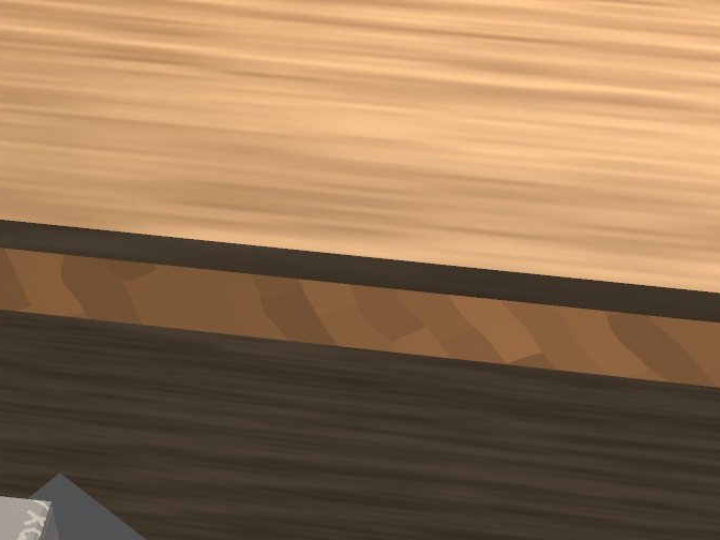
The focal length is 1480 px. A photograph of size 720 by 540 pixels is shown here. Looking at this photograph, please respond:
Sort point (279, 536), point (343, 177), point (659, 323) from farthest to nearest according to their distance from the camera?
point (659, 323), point (279, 536), point (343, 177)

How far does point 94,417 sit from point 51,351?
4.5 centimetres

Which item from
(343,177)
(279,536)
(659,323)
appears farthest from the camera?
(659,323)

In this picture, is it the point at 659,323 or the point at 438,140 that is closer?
the point at 438,140

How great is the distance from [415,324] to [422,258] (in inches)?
16.12

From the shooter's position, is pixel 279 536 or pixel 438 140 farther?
pixel 279 536

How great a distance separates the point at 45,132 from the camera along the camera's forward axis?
301 mm

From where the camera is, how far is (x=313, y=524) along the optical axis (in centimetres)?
59.2

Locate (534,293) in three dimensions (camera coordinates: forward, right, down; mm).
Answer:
(277, 33, 4)

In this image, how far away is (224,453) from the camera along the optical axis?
2.025 feet

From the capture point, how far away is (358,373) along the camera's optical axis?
0.651 metres

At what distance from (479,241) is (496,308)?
416 millimetres

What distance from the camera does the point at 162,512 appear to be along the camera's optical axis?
595 mm

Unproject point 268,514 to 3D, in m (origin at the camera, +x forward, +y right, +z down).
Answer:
(0.595, -0.037, 0.099)

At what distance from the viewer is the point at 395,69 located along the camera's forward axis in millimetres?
319

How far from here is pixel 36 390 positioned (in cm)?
64.0

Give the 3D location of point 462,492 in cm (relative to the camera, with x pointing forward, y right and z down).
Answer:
(60.5, 4.2, 9.1)

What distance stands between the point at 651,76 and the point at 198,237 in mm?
107

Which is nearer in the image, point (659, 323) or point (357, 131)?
point (357, 131)

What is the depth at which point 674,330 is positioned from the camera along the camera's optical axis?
2.247 ft

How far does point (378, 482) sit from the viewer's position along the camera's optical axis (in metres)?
0.608

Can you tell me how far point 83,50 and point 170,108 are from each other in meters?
0.029

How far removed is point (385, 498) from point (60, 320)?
177 mm
